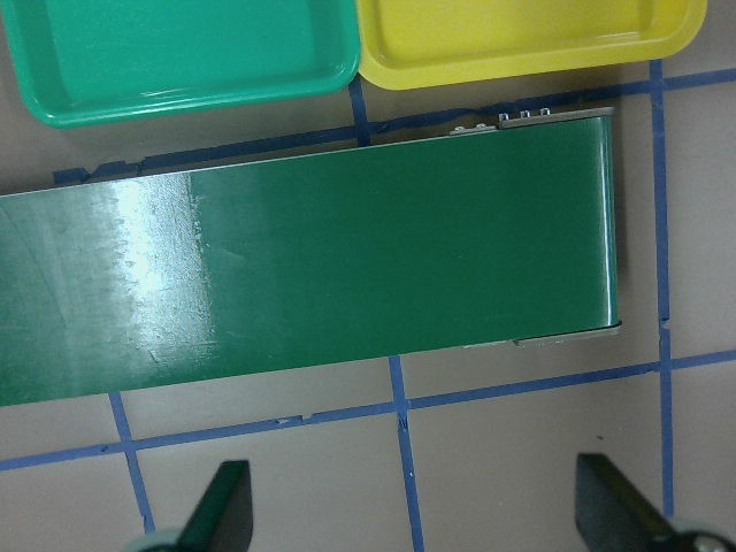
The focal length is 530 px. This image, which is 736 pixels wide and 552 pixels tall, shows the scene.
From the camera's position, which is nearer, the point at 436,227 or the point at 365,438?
the point at 436,227

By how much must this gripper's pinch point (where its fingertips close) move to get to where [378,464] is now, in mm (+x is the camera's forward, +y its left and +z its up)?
(328, 4, -114)

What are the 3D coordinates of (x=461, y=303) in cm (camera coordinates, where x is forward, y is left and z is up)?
(38.3, -6.5, -1.9)

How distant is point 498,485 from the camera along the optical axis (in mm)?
497

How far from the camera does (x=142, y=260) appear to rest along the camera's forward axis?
37.2 centimetres

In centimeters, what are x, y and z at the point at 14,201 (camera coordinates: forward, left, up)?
(36.1, 24.2, 5.0)

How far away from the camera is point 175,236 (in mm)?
370

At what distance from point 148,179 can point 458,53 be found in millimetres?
248

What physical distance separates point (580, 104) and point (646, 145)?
6.6 centimetres

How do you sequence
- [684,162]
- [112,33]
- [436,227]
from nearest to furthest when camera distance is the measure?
[436,227] → [112,33] → [684,162]

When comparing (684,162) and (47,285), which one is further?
(684,162)

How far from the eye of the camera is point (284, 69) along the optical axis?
1.337 ft

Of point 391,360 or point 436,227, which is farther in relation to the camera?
point 391,360

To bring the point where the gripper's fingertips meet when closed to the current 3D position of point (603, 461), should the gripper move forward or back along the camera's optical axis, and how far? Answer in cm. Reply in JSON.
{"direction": "back", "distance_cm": 2.3}

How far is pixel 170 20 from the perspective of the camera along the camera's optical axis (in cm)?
40.0

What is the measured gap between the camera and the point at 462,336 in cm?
38.7

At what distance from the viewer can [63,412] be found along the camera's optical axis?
0.469 metres

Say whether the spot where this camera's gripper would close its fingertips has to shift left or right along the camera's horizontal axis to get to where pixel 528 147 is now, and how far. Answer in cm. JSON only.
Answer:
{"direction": "right", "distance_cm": 9.5}

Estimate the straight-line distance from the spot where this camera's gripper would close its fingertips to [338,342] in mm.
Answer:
229

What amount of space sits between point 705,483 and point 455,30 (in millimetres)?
469

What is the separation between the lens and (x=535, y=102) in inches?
16.69

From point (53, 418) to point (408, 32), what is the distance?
1.453 ft

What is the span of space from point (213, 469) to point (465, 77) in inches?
15.60

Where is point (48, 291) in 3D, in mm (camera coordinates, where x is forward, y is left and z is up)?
(375, 226, -11)

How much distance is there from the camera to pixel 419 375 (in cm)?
47.1

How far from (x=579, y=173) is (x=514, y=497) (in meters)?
0.308

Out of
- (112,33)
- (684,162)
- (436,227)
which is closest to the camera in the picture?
(436,227)
